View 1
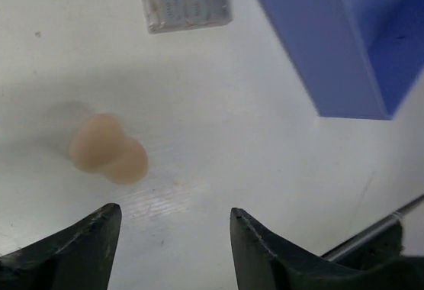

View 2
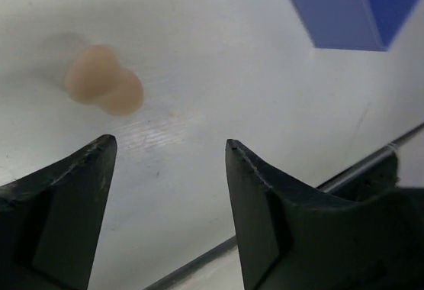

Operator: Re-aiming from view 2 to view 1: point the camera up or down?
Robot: Up
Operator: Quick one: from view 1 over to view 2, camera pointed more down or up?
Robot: Down
